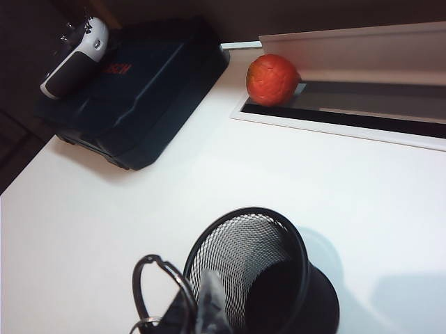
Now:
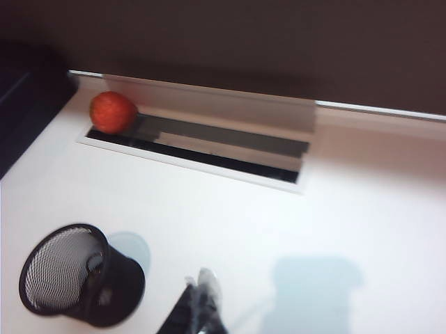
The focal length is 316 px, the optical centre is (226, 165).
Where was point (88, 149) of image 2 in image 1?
[244, 125]
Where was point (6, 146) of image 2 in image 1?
[162, 125]
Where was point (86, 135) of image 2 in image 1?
[241, 110]
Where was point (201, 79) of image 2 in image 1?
[397, 18]
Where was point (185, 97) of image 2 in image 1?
[372, 46]
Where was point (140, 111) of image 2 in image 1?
[302, 77]
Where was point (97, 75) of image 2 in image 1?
[248, 45]
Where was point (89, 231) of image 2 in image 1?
[270, 219]
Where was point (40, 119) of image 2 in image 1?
[193, 97]
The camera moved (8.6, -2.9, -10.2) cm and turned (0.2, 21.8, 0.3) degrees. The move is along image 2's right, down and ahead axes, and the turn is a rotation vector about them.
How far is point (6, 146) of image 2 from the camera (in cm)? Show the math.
In image 1: (162, 125)
Lens distortion: small
With the camera's turn undone = (162, 125) rotated by (-0.2, -21.8, -0.3) degrees = (19, 120)
Shift in y = 120 - 146 = -26 px
Pixels from centre = 120 - 165 = -45 px
Depth = (focal length * move down - pixels from centre * move ahead) / shift = (316 * (-2.9) - (-45) * (-10.2)) / (-26) = (-916.4 - 459) / (-26) = -1375.4 / (-26) = 52.9 cm
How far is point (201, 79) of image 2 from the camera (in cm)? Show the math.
In image 1: (397, 18)
Lens distortion: small
With the camera's turn undone = (397, 18) rotated by (-0.2, -21.8, -0.3) degrees = (262, 36)
Shift in x = 262 - 201 = 61 px
Pixels from centre = 262 - 226 = 36 px
Depth = (focal length * move right - pixels from centre * move ahead) / shift = (316 * 8.6 - 36 * (-10.2)) / 61 = (2717.6 - (-367.2)) / 61 = 3084.8 / 61 = 50.6 cm
